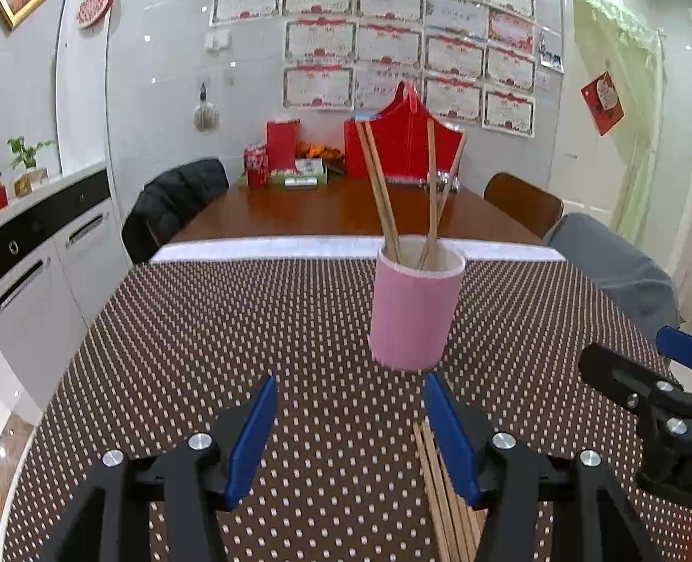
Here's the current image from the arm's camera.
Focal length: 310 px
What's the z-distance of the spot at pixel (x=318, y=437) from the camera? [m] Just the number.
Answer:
0.232
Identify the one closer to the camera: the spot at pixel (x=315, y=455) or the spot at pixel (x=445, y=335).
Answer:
spot at pixel (x=315, y=455)
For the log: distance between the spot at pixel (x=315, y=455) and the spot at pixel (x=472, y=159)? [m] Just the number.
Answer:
1.345
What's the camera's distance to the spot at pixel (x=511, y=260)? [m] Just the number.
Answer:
0.530
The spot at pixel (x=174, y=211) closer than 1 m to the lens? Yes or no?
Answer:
yes
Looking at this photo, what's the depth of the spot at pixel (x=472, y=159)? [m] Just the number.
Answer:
1.225
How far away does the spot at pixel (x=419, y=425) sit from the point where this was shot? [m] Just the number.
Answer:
0.243
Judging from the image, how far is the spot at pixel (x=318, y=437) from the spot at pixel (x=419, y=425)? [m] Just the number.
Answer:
0.087
